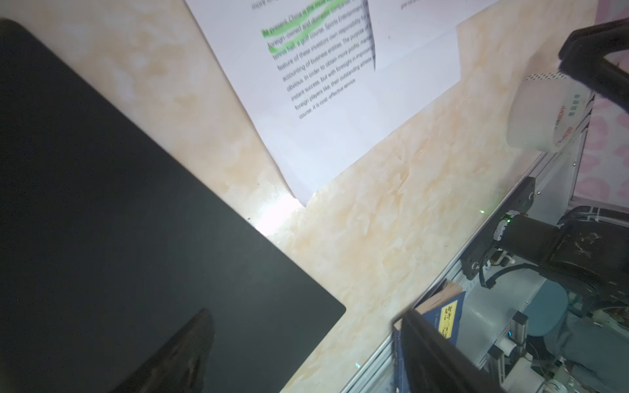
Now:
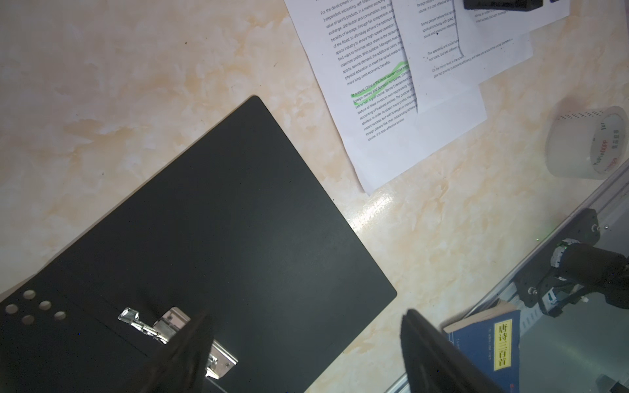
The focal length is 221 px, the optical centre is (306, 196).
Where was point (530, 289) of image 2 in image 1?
[474, 264]
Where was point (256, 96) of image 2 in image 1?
[11, 23]
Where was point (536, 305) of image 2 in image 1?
[476, 276]
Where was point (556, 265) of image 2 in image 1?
[498, 239]
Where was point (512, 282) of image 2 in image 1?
[459, 260]
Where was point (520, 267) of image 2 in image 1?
[468, 244]
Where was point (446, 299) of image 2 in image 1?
[398, 295]
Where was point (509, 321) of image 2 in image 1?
[455, 302]
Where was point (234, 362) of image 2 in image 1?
out of view
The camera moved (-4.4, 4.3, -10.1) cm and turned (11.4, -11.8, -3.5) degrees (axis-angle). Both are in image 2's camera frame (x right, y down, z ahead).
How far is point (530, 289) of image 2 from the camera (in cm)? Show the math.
In image 1: (474, 264)
Lens distortion: small
With the camera's turn undone = (474, 264) rotated by (-11.4, 11.8, 3.5) degrees = (579, 355)
Disparity in y = 355 - 289 = 66 px
Pixels from centre = 355 - 196 = 159 px
Depth = (focal length * move down - pixels from centre * move ahead) / disparity = (221 * 4.3 - 159 * (-10.1)) / 66 = (950.3 - (-1605.9)) / 66 = 2556.2 / 66 = 38.7 cm
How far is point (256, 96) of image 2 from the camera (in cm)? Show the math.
In image 1: (11, 23)
Lens distortion: small, but non-square pixels can throw off triangulation
Estimated depth ~ 22.4 cm
